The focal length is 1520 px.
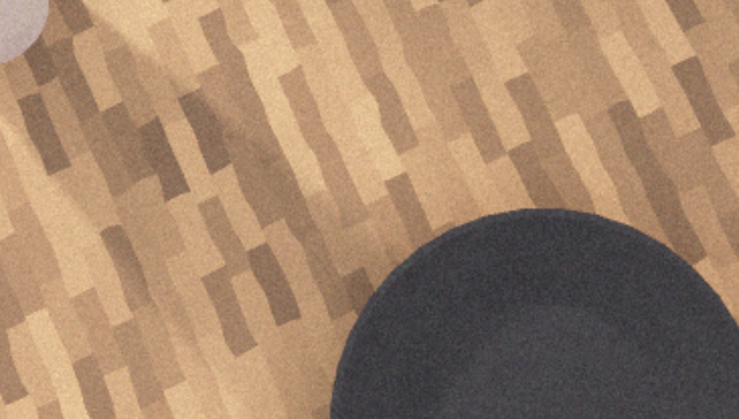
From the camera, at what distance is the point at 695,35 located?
1.810 ft

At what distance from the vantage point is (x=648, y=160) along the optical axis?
1.802 feet

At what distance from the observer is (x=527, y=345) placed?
21.42 inches

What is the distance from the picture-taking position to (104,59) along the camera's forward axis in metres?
0.582

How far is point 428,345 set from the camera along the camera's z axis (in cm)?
54.5

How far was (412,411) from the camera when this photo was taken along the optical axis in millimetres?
544

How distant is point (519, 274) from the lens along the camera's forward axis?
1.775ft

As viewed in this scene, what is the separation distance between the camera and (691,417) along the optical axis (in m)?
0.529

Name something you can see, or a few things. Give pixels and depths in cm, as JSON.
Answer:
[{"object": "plate", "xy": [547, 417], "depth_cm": 54.0}]
